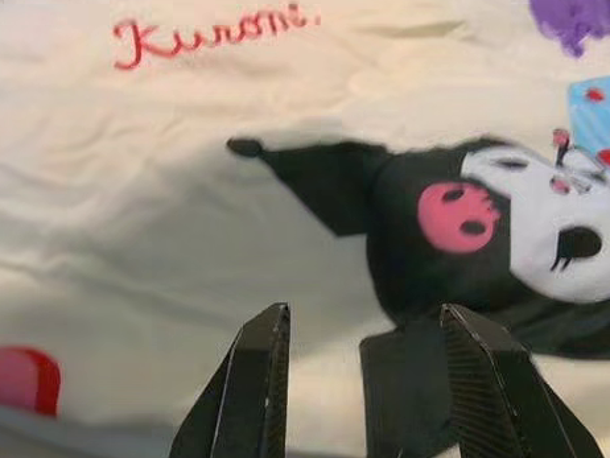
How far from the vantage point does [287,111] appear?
1.009 ft

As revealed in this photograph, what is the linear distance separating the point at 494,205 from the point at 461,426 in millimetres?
177

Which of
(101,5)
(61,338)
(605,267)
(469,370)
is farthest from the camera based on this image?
(101,5)

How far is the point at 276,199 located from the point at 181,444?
0.597ft

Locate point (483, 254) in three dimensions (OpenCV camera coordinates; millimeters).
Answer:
(80, 11, 239)

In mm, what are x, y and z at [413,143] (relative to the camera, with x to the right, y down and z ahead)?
(58, -45, 288)

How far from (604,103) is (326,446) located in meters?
0.261

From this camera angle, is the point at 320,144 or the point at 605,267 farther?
the point at 320,144

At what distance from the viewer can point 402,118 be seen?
307 mm

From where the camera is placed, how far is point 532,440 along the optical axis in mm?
70

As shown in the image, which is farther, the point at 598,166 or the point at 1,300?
the point at 598,166

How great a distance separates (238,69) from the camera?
13.02 inches

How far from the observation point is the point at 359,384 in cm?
20.1

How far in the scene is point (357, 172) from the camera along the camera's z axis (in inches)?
10.51

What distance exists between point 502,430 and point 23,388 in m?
0.168

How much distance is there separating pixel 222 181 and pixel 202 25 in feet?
0.498

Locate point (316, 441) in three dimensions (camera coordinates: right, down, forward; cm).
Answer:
(0.4, 7.6, 19.1)

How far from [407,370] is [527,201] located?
0.357ft

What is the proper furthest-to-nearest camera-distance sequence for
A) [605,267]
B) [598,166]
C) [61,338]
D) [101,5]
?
[101,5] > [598,166] > [605,267] > [61,338]

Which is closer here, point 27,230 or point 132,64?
point 27,230

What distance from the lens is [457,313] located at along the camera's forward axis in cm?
10.3

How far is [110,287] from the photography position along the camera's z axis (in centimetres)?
21.1

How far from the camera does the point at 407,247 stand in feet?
0.790
